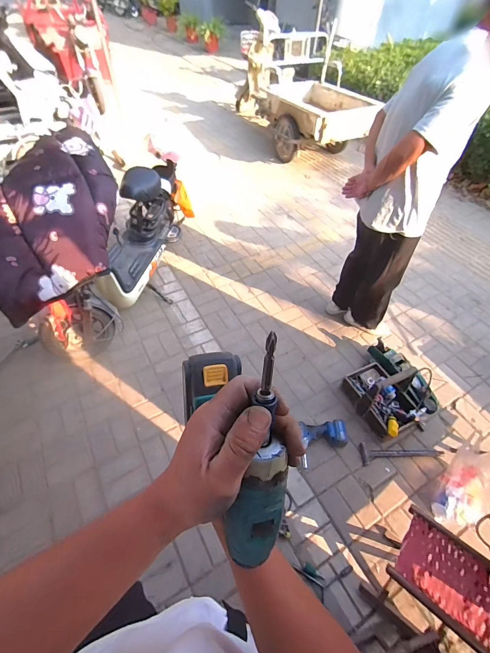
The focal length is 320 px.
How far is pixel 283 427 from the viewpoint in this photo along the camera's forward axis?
24.4cm

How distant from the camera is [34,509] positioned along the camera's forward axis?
1.30 metres

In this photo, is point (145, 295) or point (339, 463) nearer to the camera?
point (339, 463)

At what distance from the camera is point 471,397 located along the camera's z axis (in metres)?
1.59

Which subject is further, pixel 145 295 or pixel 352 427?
pixel 145 295

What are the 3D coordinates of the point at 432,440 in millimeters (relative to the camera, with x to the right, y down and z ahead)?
(871, 526, 1472)

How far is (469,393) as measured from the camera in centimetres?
160.2

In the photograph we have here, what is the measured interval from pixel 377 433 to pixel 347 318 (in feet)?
2.32

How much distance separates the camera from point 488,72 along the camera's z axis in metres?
0.95

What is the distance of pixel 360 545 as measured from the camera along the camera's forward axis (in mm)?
1246

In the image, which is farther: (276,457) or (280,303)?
(280,303)

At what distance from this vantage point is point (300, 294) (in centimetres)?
211.9

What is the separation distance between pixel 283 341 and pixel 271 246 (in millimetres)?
843

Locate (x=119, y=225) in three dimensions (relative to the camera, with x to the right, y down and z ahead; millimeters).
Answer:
(-962, -779, 2438)

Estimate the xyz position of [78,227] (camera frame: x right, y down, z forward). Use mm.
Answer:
(-510, -305, 975)

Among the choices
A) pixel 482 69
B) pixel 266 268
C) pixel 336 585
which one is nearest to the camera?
pixel 482 69

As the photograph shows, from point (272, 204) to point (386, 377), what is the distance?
1815mm

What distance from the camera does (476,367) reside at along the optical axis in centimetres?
166.9

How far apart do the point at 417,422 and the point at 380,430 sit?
0.580ft

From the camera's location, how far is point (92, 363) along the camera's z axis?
1.69 m

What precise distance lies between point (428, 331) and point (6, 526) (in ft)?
7.35

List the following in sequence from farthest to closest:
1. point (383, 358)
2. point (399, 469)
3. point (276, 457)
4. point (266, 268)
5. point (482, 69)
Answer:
point (266, 268), point (383, 358), point (399, 469), point (482, 69), point (276, 457)

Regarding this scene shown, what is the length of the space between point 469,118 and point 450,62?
17.3cm
